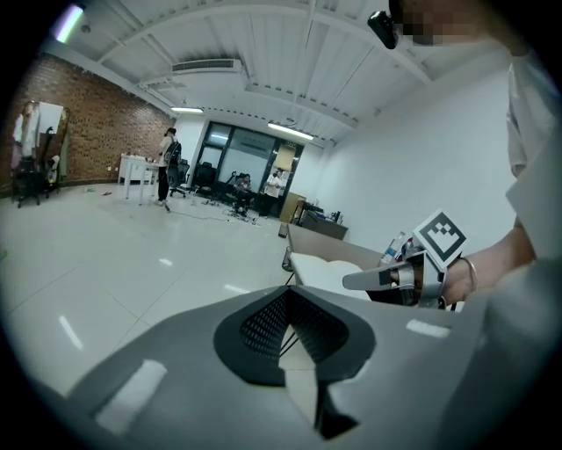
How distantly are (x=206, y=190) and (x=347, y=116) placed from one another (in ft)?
14.040

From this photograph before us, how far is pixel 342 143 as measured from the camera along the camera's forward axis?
9.324ft

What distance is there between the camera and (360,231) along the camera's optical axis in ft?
5.065

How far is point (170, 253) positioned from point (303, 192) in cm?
355.7

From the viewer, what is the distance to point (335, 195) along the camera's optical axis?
2.524 m

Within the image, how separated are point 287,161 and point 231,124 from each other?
2.323 meters

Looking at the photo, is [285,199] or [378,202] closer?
[378,202]

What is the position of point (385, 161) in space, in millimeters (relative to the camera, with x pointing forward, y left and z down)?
(1333, -1275, -784)

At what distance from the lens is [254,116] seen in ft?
10.789

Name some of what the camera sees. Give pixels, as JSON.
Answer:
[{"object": "notebook", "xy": [323, 269]}, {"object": "brown table", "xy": [318, 240]}]

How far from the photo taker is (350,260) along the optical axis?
1.746ft

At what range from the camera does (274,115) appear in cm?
302.9

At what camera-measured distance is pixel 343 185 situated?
90.04 inches

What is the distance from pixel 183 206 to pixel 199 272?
209.7cm

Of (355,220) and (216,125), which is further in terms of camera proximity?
(216,125)

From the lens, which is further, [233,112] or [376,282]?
[233,112]

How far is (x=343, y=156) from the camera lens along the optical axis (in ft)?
8.538

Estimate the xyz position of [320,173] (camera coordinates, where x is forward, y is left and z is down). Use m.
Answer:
(3.700, -1.058, -1.479)
